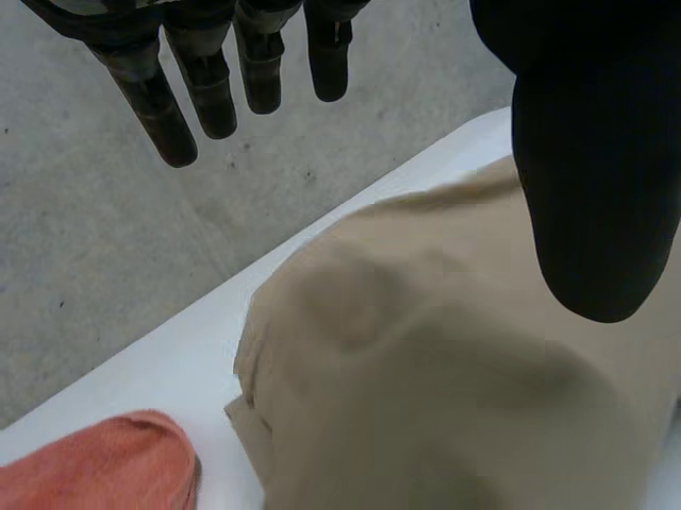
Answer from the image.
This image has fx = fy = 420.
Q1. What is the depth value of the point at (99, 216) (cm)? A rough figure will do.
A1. 58 cm from the camera.

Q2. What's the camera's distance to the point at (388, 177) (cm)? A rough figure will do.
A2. It's about 78 cm away.

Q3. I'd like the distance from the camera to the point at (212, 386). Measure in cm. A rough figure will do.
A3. 36 cm from the camera.

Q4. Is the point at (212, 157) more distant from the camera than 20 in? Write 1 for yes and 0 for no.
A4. 1

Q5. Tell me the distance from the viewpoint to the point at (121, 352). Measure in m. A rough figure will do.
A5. About 0.59 m.

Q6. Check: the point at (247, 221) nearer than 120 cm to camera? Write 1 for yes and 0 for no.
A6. 1

